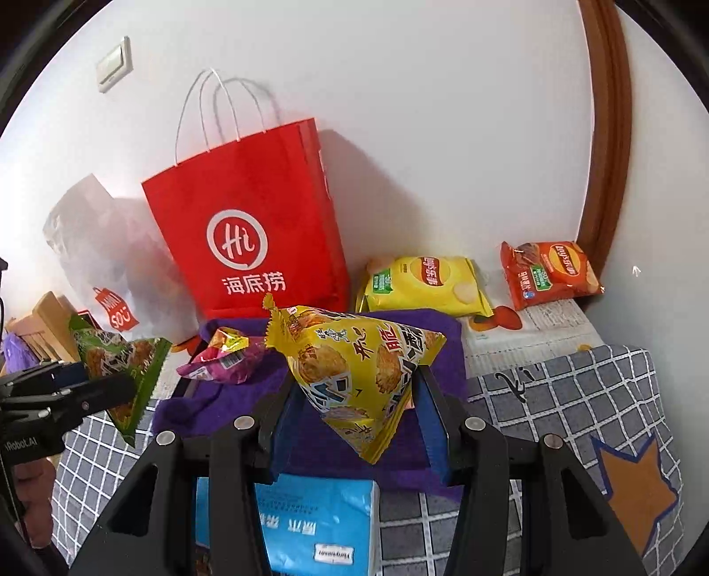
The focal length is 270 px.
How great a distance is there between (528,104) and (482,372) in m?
0.39

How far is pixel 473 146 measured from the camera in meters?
0.32

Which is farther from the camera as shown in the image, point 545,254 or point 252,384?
point 545,254

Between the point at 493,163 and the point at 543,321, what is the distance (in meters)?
0.25

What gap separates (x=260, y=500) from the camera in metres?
0.16

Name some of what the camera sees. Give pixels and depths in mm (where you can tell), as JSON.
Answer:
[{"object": "blue pack", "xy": [311, 519], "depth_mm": 145}, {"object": "yellow triangular snack packet", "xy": [360, 364]}]

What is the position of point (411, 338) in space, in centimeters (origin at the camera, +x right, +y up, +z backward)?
(2.2, -1.6, -11.5)

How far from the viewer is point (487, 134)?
0.31 m

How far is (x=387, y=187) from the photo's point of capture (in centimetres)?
37.1

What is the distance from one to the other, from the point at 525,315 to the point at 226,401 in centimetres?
43.4

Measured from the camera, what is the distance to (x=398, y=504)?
19.3cm

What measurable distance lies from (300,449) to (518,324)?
0.33 meters

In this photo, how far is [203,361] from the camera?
0.28 metres

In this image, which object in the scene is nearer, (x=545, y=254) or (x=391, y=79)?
(x=391, y=79)

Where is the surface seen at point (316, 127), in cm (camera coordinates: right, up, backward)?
(-5.6, 22.3, -29.8)

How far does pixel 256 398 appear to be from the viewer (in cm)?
30.0

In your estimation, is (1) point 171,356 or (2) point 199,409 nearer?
(2) point 199,409

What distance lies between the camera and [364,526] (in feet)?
0.46
